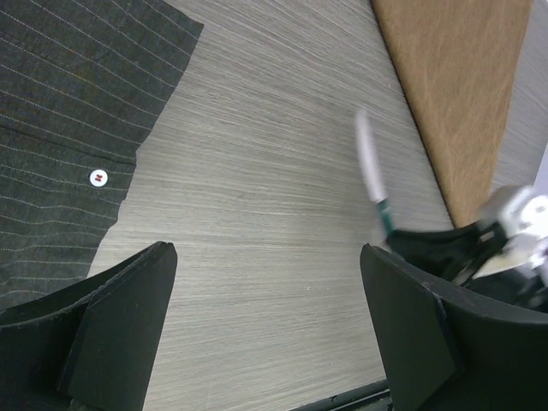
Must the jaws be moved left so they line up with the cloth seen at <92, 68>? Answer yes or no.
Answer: yes
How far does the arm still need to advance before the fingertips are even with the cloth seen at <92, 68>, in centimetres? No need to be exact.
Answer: 10 cm
